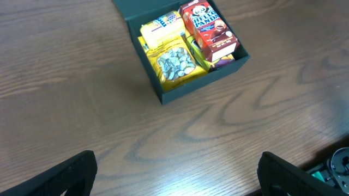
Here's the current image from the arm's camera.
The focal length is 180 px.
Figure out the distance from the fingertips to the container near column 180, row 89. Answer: 25.3 centimetres
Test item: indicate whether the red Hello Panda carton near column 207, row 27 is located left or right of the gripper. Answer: right
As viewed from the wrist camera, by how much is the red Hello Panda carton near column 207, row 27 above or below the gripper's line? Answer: 4.4 centimetres up
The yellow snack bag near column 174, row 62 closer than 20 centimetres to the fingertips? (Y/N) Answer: N
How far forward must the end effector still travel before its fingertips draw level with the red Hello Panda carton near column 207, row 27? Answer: 31.5 centimetres
